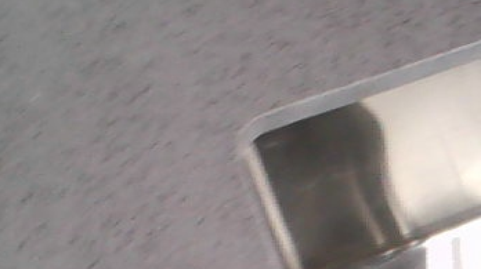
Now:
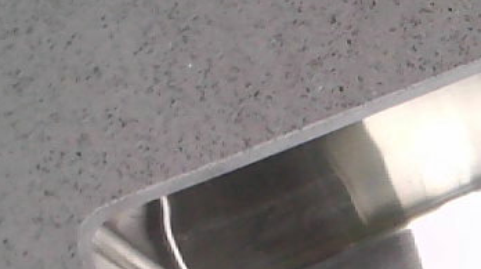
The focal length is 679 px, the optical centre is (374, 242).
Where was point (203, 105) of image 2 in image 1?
[339, 39]
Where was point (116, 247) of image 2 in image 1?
[251, 175]
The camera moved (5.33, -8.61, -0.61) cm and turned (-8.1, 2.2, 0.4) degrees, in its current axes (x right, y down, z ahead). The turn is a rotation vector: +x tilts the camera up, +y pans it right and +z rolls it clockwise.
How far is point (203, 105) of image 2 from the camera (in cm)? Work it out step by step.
Same point in image 1: (339, 39)
Lens distortion: small
Corrected for the turn = (339, 39) rotated by (8.1, -2.2, -0.4) degrees = (308, -71)
Disparity in y = -71 - 105 = -176 px
Pixels from centre = -71 - 242 = -313 px
Depth = (focal length * move down - pixels from centre * move ahead) / disparity = (679 * (-8.61) - (-313) * (-0.61)) / (-176) = (-5846.19 - 190.93) / (-176) = -6037.12 / (-176) = 34.3 cm
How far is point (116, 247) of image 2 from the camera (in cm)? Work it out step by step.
Same point in image 1: (251, 175)
Lens distortion: small
Corrected for the turn = (251, 175) rotated by (8.1, -2.2, -0.4) degrees = (220, 76)
Disparity in y = 76 - 247 = -171 px
Pixels from centre = 76 - 242 = -166 px
Depth = (focal length * move down - pixels from centre * move ahead) / disparity = (679 * (-8.61) - (-166) * (-0.61)) / (-171) = (-5846.19 - 101.26) / (-171) = -5947.45 / (-171) = 34.8 cm
